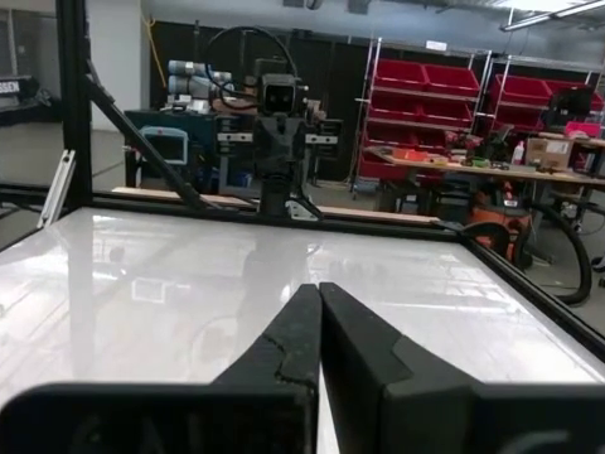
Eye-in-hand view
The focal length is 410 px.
What depth does the camera see point (420, 102) at (centimeters)? Tell me briefly.

Roughly 368.8 centimetres from the viewpoint.

For this image, determine the depth of point (265, 399). [centimeters] Answer in a sentence.

It's roughly 3.4 centimetres from the lens.

At what distance from the camera does point (241, 254) appear (centimeters)? Tell me briefly.

61.0 centimetres, roughly.

how far away is point (420, 102) from point (490, 53)
[centimeters] Tell me briefly.

112.1 centimetres or so.

What's the range from the camera to point (490, 53) (centimeters)? Tell me briefly.

Close to 414.3 centimetres.

Where along the depth axis is point (73, 47), counting from the camera (centimeters)? Answer in a sentence.

Its depth is about 62.8 centimetres.

What's the distance to point (121, 225) from the camera position (centimeters)? Answer in a sentence.

Point (121, 225) sits about 66.0 centimetres away.

